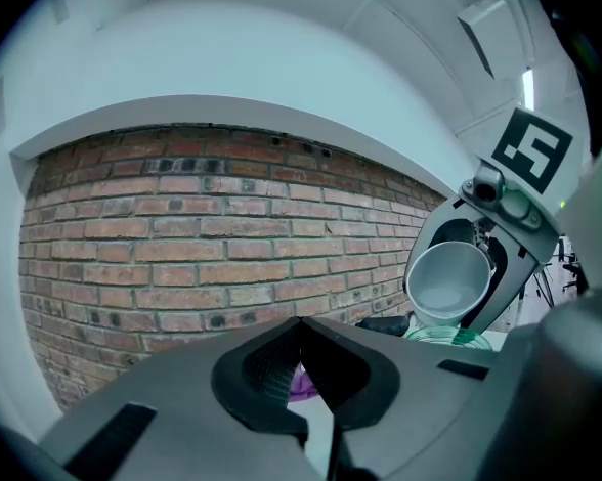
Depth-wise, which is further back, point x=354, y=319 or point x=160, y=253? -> Point x=354, y=319.
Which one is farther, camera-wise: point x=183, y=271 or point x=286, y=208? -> Point x=286, y=208.
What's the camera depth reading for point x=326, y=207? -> 49.9 centimeters.
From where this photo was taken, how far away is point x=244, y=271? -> 37.4 centimeters.
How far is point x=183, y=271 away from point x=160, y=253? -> 7.6 centimeters.
